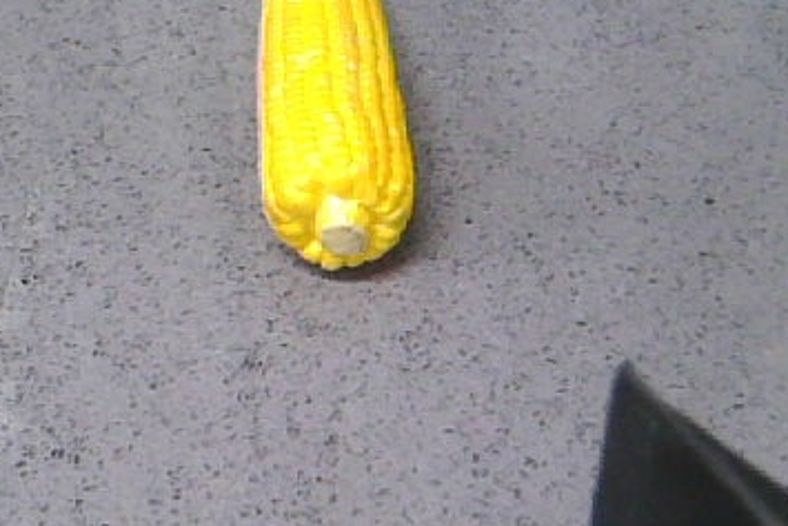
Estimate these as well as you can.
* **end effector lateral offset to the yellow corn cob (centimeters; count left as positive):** -2
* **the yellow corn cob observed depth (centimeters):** 34
